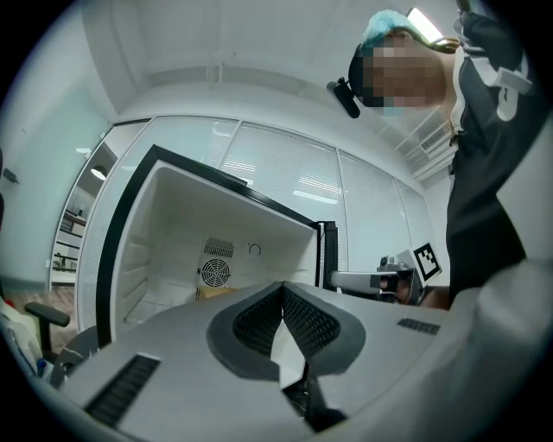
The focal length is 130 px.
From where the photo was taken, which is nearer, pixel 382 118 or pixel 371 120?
pixel 382 118

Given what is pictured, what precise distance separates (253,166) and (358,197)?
1035 mm

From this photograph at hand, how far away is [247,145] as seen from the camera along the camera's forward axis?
1080mm

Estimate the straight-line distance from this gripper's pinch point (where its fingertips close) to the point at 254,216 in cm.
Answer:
18.8

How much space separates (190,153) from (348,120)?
95.68 inches

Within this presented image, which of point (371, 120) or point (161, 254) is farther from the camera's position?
point (371, 120)

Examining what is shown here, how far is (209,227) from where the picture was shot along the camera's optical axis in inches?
14.44

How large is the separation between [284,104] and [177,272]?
2.13 meters

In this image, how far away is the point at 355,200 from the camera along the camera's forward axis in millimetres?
1154

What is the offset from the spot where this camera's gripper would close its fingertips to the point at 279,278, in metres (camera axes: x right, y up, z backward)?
(-0.008, -0.134, -0.288)

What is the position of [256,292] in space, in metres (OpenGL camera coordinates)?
(-0.017, -0.052, -0.086)

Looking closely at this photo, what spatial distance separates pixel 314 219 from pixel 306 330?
36.80 inches

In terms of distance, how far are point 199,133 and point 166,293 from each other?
1.37m

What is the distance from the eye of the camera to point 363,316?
0.05 meters

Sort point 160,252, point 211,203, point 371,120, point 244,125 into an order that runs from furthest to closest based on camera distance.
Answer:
point 371,120, point 244,125, point 160,252, point 211,203

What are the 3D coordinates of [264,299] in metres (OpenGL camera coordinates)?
(-0.010, -0.054, -0.081)

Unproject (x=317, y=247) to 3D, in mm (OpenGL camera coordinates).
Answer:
(104, -75, -347)

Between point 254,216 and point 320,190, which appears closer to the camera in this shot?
point 254,216

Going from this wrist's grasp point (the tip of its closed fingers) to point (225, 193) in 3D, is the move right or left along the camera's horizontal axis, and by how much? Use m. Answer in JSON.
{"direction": "left", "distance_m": 0.101}

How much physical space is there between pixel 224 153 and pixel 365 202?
4.657 feet

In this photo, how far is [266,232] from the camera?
1.215ft

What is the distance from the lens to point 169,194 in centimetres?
18.9

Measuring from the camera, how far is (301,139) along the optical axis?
4.220ft

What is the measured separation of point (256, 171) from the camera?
1.00 metres

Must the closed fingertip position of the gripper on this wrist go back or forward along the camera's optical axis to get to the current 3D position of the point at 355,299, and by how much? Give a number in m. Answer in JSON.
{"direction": "back", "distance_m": 0.044}

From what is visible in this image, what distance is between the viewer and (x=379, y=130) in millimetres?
1786

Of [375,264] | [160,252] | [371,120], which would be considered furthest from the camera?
[371,120]
